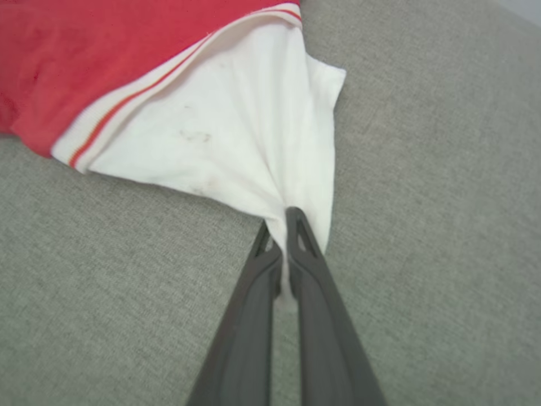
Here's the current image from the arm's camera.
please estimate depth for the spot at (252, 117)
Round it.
The distance between the lens and the spot at (252, 117) is 14 cm.
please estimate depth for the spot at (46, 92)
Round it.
The distance between the lens and the spot at (46, 92) is 15 cm.
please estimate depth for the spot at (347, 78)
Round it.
The distance between the lens and the spot at (347, 78) is 17 cm.
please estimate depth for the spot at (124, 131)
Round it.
The distance between the lens and the spot at (124, 131) is 15 cm.
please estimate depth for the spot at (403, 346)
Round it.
The distance between the lens and the spot at (403, 346) is 13 cm.
